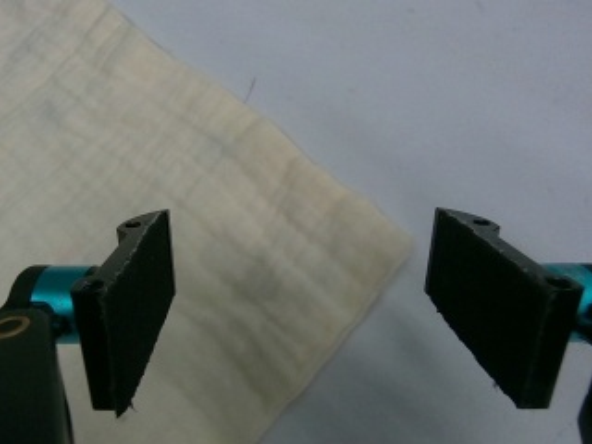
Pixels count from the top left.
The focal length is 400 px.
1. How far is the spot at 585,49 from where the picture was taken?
Roughly 14.1 cm.
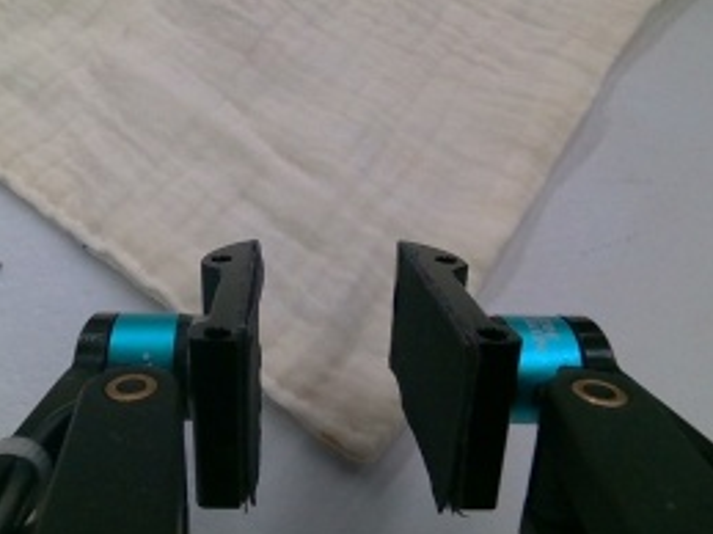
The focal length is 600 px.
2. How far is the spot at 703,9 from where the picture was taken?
Roughly 22.3 cm.
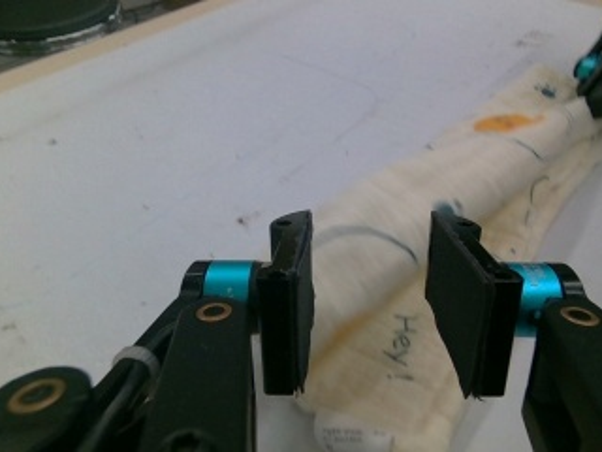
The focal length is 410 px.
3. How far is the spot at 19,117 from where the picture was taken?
Roughly 30.8 cm.
